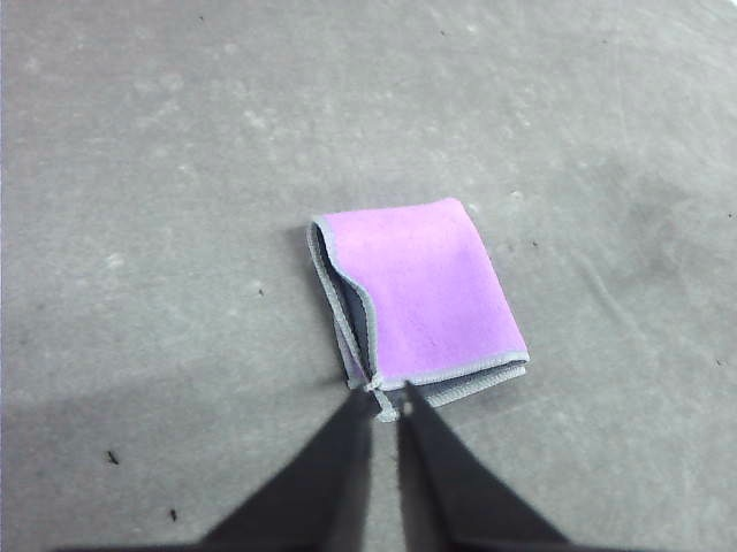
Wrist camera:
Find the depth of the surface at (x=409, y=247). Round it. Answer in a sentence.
I'd say 0.34 m.

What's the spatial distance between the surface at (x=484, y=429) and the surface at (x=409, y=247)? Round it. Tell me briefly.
roughly 0.12 m

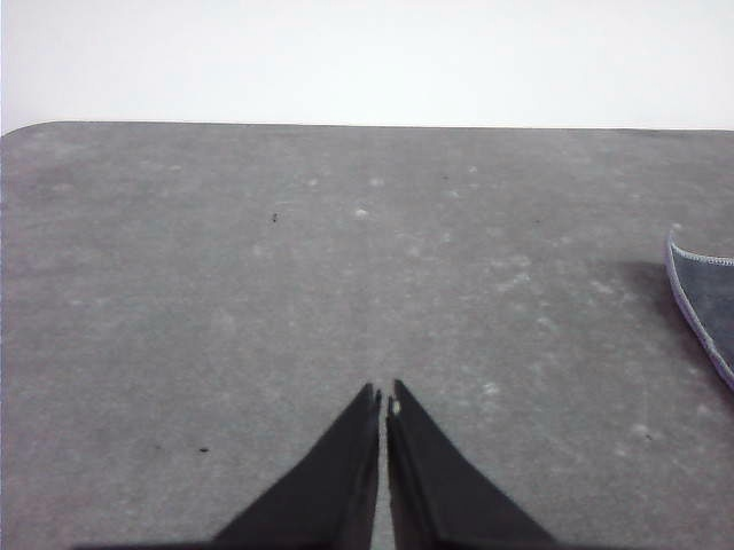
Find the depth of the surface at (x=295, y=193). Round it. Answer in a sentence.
I'd say 0.51 m.

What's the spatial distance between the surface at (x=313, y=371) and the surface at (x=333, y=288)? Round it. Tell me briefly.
roughly 0.09 m

